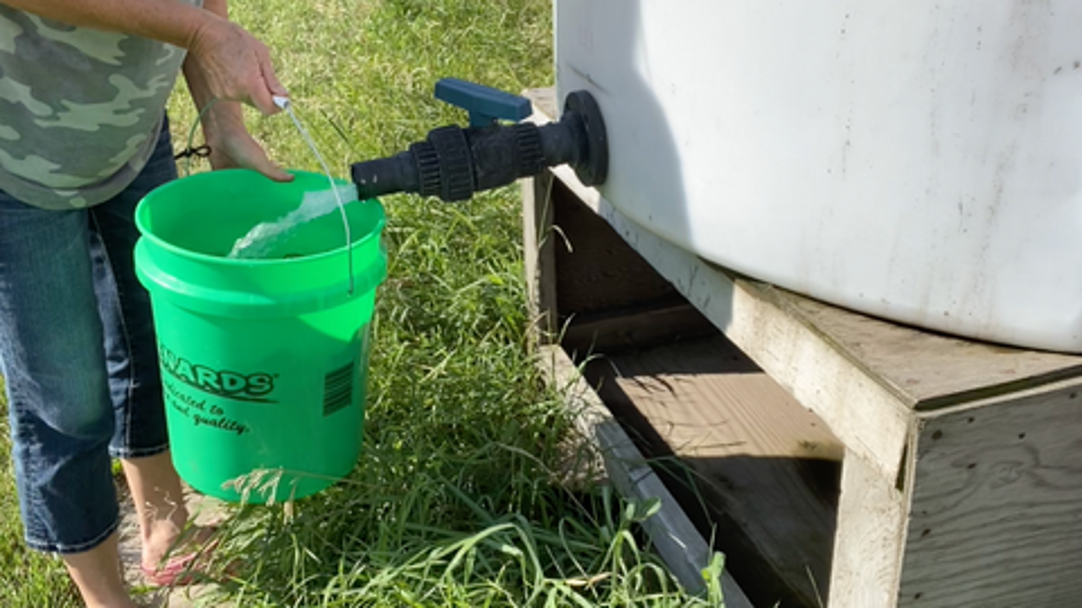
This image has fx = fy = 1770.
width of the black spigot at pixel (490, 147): 0.13 metres
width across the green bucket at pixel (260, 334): 0.26 metres
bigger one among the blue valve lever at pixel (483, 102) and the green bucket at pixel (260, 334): The green bucket
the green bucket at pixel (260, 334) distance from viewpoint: 2.10 metres
